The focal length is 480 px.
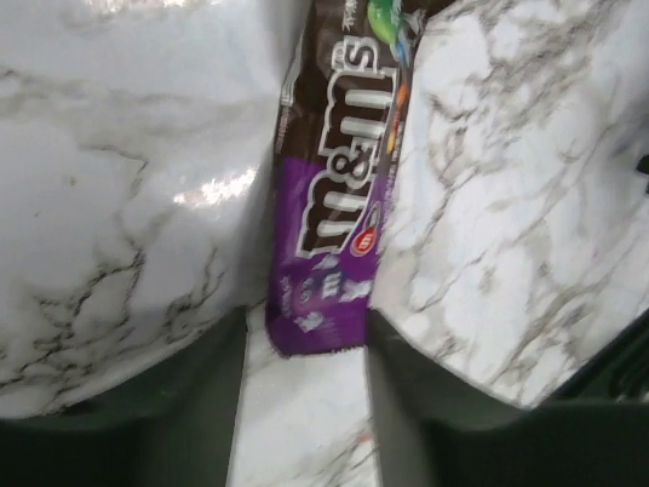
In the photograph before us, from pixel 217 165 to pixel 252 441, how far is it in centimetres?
11.2

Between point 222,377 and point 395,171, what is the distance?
107 mm

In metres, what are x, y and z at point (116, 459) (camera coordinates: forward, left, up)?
(0.061, 0.027, -0.028)

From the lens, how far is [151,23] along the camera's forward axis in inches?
4.94

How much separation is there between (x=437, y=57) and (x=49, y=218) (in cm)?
15.1

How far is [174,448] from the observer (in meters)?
0.084

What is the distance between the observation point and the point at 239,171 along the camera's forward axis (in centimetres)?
15.2

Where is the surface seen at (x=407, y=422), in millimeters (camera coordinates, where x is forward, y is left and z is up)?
(87, -15, -33)

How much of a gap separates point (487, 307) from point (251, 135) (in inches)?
7.06

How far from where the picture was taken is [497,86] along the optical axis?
217 millimetres

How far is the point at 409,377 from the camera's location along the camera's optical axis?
9.0 centimetres

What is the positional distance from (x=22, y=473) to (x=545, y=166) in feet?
0.892

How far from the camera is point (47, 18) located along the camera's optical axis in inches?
4.41

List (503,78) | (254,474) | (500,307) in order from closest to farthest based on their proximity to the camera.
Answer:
(254,474)
(503,78)
(500,307)

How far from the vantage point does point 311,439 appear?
21.0 cm

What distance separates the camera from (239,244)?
16.0 cm

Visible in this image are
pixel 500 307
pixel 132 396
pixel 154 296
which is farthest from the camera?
pixel 500 307

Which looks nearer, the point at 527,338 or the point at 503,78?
the point at 503,78

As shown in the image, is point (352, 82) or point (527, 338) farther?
point (527, 338)

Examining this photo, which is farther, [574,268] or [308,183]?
[574,268]

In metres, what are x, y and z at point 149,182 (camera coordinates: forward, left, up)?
(0.136, 0.050, 0.018)

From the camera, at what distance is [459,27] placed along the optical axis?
192mm
